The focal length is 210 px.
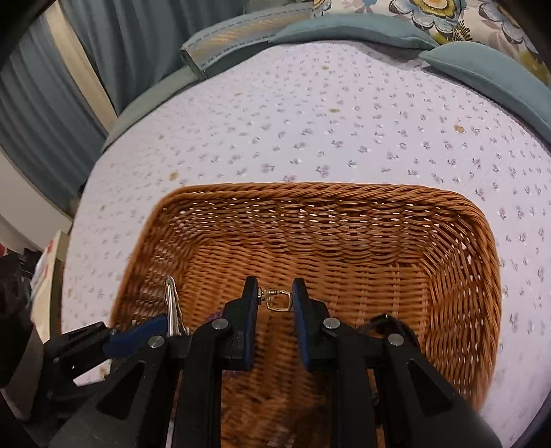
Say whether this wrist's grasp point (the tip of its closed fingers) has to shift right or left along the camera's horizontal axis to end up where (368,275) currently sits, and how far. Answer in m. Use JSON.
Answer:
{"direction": "right", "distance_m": 0.071}

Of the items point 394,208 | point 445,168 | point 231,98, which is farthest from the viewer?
point 231,98

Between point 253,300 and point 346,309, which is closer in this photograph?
point 253,300

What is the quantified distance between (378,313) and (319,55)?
0.625 metres

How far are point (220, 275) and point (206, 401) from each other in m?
0.152

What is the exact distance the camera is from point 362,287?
0.482 feet

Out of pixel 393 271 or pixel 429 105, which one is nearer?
pixel 393 271

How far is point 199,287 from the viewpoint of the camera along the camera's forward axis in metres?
0.191

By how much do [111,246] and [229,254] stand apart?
9.76 inches

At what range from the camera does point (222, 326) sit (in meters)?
0.075

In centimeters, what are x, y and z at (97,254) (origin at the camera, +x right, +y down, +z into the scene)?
(-32.1, 4.5, 28.3)

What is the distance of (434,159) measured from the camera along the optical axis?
0.200 meters

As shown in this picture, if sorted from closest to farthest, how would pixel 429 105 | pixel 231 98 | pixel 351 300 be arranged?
pixel 351 300 < pixel 429 105 < pixel 231 98

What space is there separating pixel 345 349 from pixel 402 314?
9.4 cm

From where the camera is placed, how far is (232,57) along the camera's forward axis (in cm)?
66.9

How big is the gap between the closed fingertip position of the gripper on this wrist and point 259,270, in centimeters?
5.4

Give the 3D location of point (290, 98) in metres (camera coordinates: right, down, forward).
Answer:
(0.031, -0.253, 0.350)

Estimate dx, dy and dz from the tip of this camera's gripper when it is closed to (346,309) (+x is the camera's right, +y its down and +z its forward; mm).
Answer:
(52, 23, 14)

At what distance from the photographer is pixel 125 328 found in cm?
14.7

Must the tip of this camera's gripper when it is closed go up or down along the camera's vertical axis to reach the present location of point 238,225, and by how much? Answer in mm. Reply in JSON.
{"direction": "up", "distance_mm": 40}

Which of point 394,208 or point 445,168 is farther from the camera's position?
point 445,168

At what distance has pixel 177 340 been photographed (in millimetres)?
71

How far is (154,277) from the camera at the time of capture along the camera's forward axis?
180 mm

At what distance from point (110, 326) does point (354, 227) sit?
0.755ft

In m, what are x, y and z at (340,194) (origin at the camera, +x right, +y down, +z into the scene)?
(0.044, -0.023, 0.134)

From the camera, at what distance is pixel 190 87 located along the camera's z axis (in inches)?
32.89

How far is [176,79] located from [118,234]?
4.340ft
